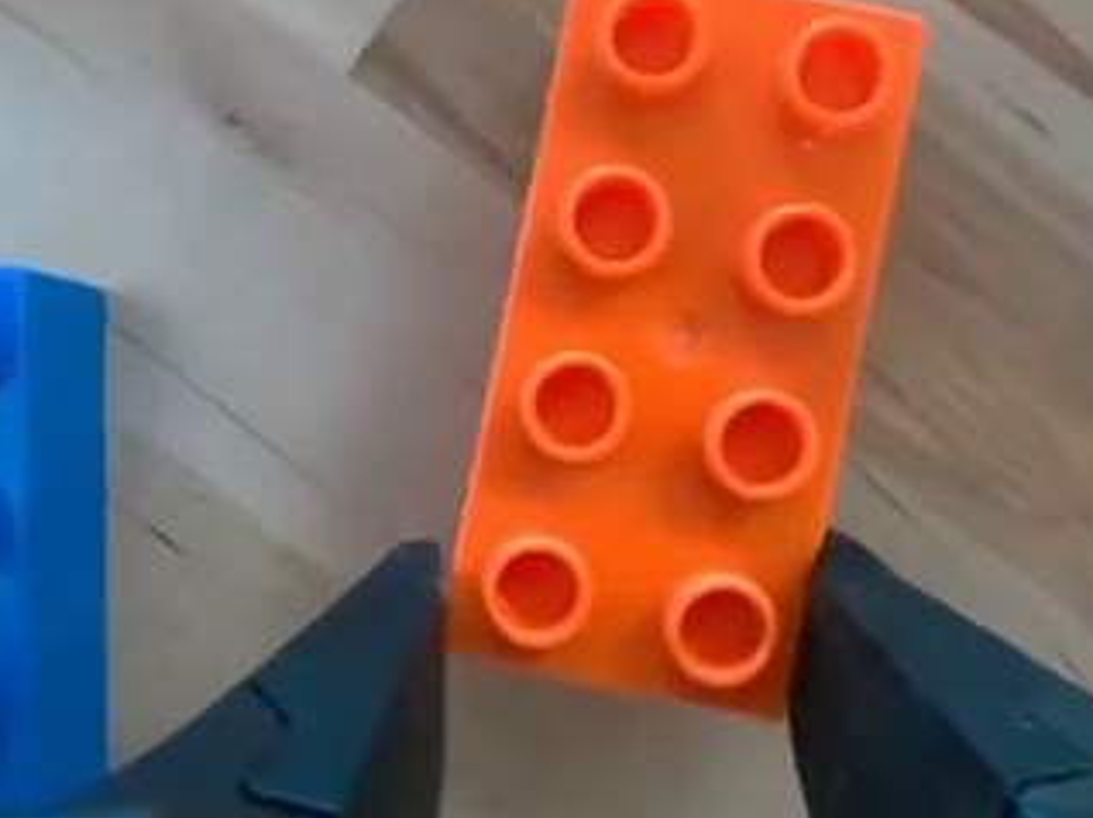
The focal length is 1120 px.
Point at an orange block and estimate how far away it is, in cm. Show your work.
Pixel: (737, 84)
Edge pixels: (510, 299), (857, 370)
Size in pixels = √((857 - 510)² + (370 - 299)²) = 354 px
Actual size ≈ 3.0 cm
Depth = focal length · actual size / size in pixels = 1120 · 3.0 / 354 = 9.5 cm
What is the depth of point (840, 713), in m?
0.08
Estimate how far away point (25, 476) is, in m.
0.10
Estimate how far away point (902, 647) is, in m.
0.08
